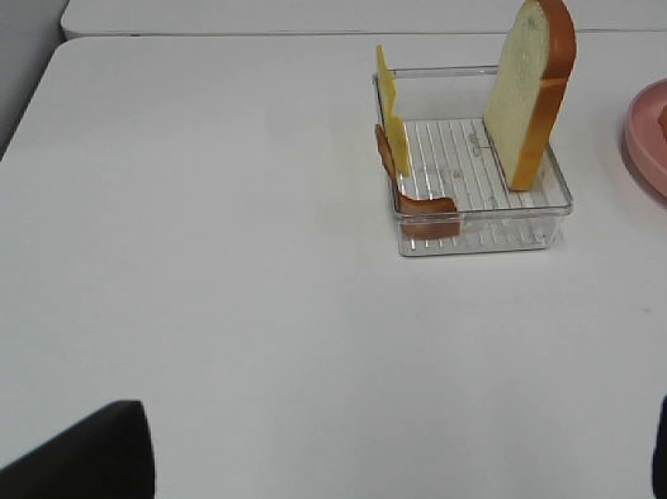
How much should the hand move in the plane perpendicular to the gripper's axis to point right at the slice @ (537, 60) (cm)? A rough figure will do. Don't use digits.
eleven centimetres to the right; six centimetres up
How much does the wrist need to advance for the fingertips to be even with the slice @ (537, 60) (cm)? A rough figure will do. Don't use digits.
thirty-nine centimetres
